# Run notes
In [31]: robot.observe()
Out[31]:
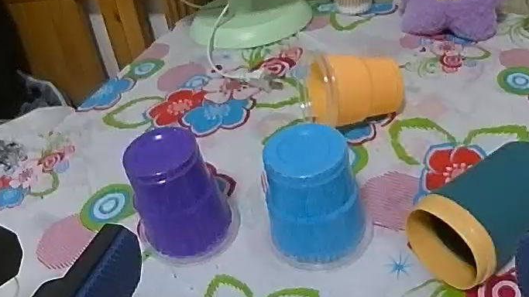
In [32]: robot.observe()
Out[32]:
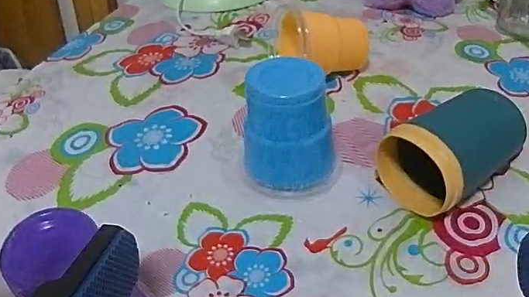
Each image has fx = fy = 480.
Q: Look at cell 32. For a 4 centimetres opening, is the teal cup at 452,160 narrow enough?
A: No.
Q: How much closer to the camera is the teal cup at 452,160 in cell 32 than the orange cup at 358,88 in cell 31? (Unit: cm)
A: 12 centimetres.
